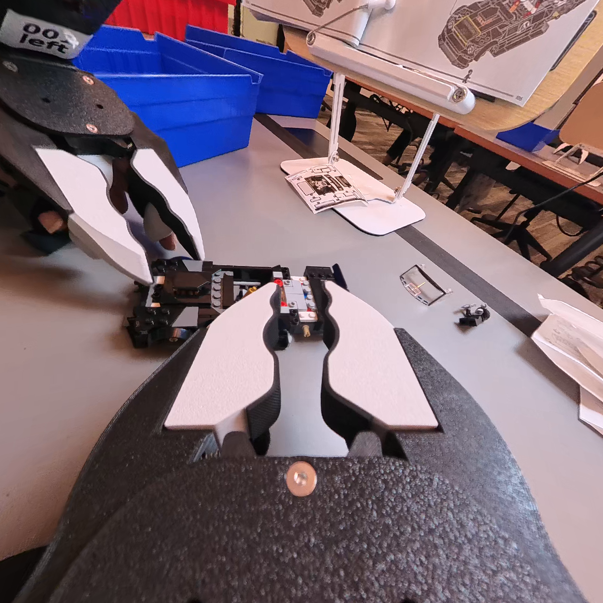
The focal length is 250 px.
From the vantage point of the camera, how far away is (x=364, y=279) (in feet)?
0.923

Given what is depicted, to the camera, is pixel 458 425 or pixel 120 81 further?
pixel 120 81

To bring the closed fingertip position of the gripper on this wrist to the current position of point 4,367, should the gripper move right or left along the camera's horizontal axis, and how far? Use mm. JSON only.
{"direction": "left", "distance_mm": 174}

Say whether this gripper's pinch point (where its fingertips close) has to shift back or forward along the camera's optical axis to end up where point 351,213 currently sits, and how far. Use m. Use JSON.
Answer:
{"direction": "forward", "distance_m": 0.224}

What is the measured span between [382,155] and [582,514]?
138.92 inches

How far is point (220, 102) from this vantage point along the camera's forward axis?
342 millimetres

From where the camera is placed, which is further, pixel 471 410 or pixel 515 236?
pixel 515 236

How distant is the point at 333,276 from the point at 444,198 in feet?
9.149

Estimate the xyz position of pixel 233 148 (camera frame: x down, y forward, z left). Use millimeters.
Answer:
(-254, 419, 112)

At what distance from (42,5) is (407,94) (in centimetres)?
30.3

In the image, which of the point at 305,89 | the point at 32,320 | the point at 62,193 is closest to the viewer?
the point at 62,193

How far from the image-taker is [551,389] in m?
0.236

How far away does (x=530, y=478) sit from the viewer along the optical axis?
17.7cm

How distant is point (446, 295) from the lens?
0.972 feet

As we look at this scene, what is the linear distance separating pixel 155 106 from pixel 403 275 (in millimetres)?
331

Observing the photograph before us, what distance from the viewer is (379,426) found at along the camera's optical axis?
0.063 m

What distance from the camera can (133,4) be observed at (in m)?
0.562

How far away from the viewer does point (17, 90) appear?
0.143 meters

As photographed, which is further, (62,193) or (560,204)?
(560,204)

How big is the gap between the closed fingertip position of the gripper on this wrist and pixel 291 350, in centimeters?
7.4

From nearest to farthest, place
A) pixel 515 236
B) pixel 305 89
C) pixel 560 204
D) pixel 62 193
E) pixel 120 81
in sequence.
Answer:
pixel 62 193
pixel 120 81
pixel 305 89
pixel 560 204
pixel 515 236

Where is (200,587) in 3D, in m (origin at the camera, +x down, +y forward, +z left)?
(0.042, 0.038, 0.015)

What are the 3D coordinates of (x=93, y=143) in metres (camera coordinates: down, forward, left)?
(-0.107, 0.172, 0.141)

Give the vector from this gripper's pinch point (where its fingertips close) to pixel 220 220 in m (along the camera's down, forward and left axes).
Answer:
(-0.085, 0.148, 0.094)

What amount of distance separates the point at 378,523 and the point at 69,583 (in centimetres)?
4.9

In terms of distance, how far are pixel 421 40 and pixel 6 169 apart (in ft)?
1.202

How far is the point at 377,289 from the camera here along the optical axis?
0.903 feet
